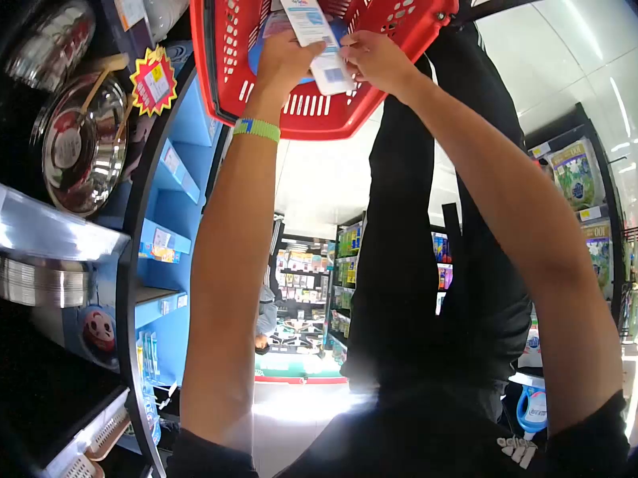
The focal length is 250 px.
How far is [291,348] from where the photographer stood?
4.057 meters

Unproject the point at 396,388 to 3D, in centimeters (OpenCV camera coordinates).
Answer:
(13.5, 27.0, 36.6)

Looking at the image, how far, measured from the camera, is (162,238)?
1.746 ft

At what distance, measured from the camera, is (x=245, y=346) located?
21.3cm

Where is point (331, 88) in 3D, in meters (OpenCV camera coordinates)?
(0.015, -0.209, 0.294)

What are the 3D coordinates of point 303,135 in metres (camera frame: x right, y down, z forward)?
(-0.034, -0.218, 0.485)

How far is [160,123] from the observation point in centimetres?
35.5

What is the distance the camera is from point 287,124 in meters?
0.491

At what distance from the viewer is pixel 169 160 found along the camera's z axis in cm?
50.3

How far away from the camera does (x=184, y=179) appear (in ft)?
2.147

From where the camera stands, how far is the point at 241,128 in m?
0.229

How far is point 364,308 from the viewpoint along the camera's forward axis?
15.88 inches
